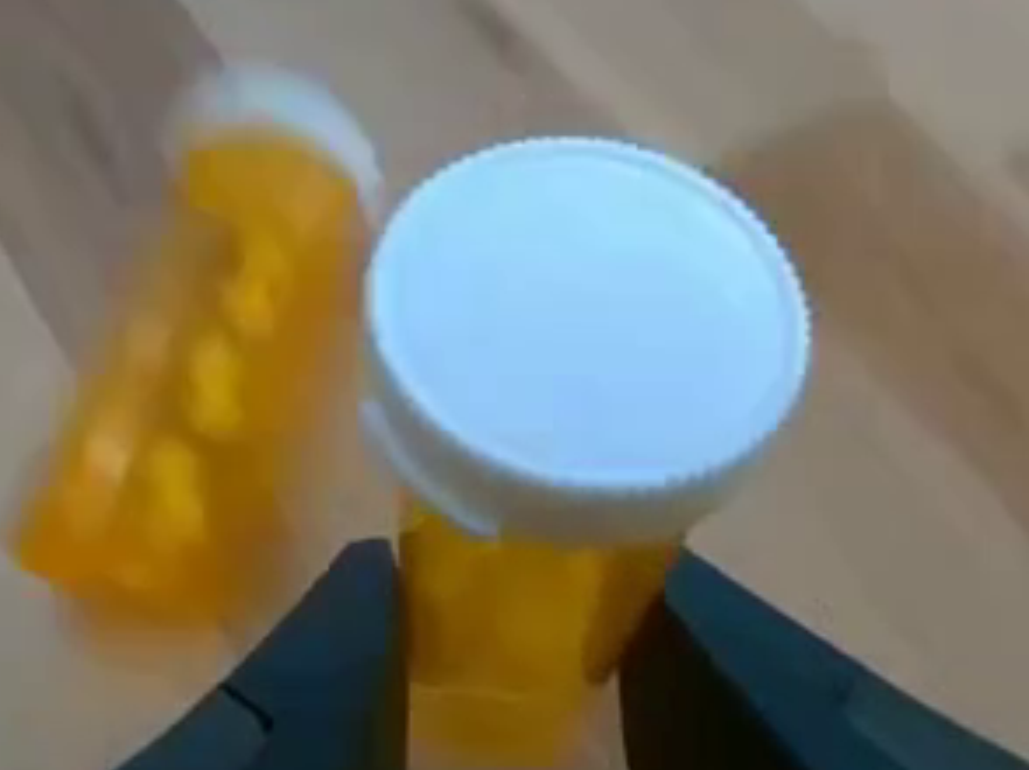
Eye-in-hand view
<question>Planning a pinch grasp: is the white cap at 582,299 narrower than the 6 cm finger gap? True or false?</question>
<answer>True</answer>
